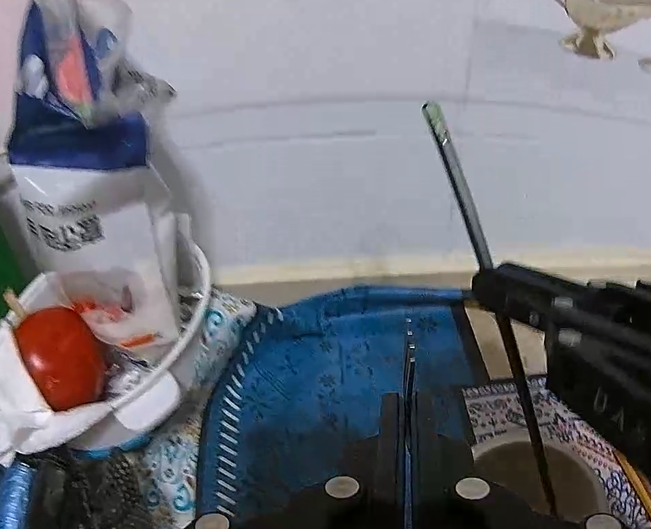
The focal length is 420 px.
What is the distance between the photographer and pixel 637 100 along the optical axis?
0.899 feet

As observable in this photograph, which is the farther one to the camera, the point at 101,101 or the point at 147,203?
the point at 147,203

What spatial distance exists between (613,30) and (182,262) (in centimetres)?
39.2

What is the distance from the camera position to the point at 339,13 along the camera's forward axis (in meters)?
0.26

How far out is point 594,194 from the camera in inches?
13.32

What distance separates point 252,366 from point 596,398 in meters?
0.30

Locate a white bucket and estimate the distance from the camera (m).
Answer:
(164,393), 0.234 m

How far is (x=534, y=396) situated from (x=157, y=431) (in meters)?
0.30

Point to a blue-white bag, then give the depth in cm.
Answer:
(89, 161), 18.3 cm

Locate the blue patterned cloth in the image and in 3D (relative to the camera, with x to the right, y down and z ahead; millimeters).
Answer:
(327, 379), at (0, 97, 346)

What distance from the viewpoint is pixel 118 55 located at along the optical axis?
201mm

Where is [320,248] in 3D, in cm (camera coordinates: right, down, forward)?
(-0.5, -1.4, 38.5)

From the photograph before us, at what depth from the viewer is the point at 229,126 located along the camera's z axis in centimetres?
31.2

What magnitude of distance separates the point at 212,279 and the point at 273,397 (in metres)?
0.13

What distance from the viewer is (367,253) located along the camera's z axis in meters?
0.39

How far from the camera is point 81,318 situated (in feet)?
0.80

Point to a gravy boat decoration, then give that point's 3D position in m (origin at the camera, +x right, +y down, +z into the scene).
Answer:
(600, 11), at (0.200, -0.209, 0.232)

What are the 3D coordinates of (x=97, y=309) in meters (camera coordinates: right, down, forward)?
(-0.144, 0.024, 0.232)

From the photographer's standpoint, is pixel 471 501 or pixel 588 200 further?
pixel 588 200

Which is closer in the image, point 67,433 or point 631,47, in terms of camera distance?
point 67,433

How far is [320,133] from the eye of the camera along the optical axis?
31.7 centimetres

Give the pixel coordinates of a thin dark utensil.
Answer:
(409, 352)

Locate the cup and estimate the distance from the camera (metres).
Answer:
[573,474], 0.172 metres
